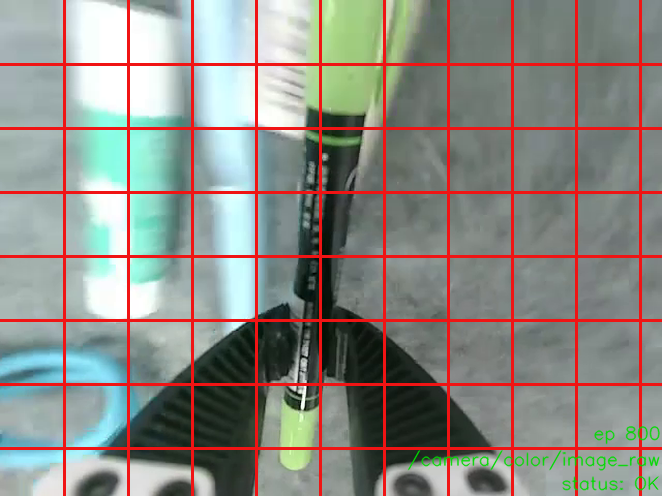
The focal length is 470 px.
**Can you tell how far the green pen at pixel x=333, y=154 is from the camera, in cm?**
Maybe 9.4 cm.

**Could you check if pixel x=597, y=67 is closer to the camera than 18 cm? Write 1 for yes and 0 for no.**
1

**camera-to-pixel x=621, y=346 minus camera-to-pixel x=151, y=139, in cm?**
by 3.4 cm

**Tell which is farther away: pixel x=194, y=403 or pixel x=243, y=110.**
pixel x=243, y=110

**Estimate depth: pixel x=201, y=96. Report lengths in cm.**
The depth is 11.9 cm.

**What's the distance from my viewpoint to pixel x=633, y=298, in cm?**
Depth: 14.3 cm.

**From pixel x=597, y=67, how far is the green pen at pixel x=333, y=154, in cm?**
~7.3 cm

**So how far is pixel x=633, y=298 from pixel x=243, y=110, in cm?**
Around 12.8 cm.

